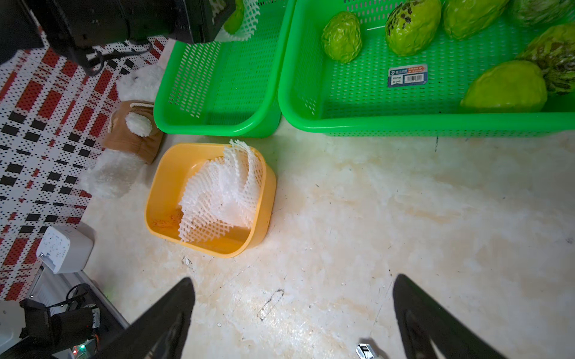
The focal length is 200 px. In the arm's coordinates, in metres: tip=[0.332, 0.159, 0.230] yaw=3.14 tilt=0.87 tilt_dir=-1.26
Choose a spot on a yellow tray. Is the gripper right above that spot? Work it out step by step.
Yellow tray: at (184, 159)
Spot straight below the gripper: (342, 268)
Error right in the picture ≈ -0.300 m
Error up in the picture ≈ 0.190 m
Picture right, in the arm's axes = (cos(yaw), sin(yaw)) = (cos(3.14), sin(3.14)) = (-1.000, 0.002)
Picture up, in the arm's axes = (-sin(yaw), cos(yaw)) = (-0.002, -1.000)
Move = error right × picture right + error up × picture up = -0.300 × (-1.000, 0.002) + 0.190 × (-0.002, -1.000) = (0.300, -0.191) m
Goal = tip + move = (0.332, 0.159) + (0.300, -0.191) = (0.632, -0.032) m
Distance to move = √(0.300² + (-0.191)²) = 0.356 m
Lined up (within 0.02 m)? 0.356 ≥ 0.02, so no
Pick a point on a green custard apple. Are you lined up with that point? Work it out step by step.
Green custard apple: at (414, 19)
Spot straight below the gripper: (342, 268)
Error right in the picture ≈ 0.130 m
Error up in the picture ≈ 0.299 m
Picture right, in the arm's axes = (cos(yaw), sin(yaw)) = (cos(3.14), sin(3.14)) = (-1.000, 0.002)
Picture up, in the arm's axes = (-sin(yaw), cos(yaw)) = (-0.002, -1.000)
Move = error right × picture right + error up × picture up = 0.130 × (-1.000, 0.002) + 0.299 × (-0.002, -1.000) = (-0.131, -0.299) m
Goal = tip + move = (0.332, 0.159) + (-0.131, -0.299) = (0.201, -0.140) m
Distance to move = √((-0.131)² + (-0.299)²) = 0.326 m
Lined up (within 0.02 m)? 0.326 ≥ 0.02, so no
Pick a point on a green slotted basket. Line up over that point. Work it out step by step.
Green slotted basket: at (336, 99)
Spot straight below the gripper: (342, 268)
Error right in the picture ≈ 0.013 m (measured in the arm's xy plane; from this camera angle, the point appears left of the landing spot)
Error up in the picture ≈ 0.259 m
Picture right, in the arm's axes = (cos(yaw), sin(yaw)) = (cos(3.14), sin(3.14)) = (-1.000, 0.002)
Picture up, in the arm's axes = (-sin(yaw), cos(yaw)) = (-0.002, -1.000)
Move = error right × picture right + error up × picture up = 0.013 × (-1.000, 0.002) + 0.259 × (-0.002, -1.000) = (-0.014, -0.259) m
Goal = tip + move = (0.332, 0.159) + (-0.014, -0.259) = (0.318, -0.100) m
Distance to move = √((-0.014)² + (-0.259)²) = 0.259 m
Already lined up (within 0.02 m)? 0.259 ≥ 0.02, so no
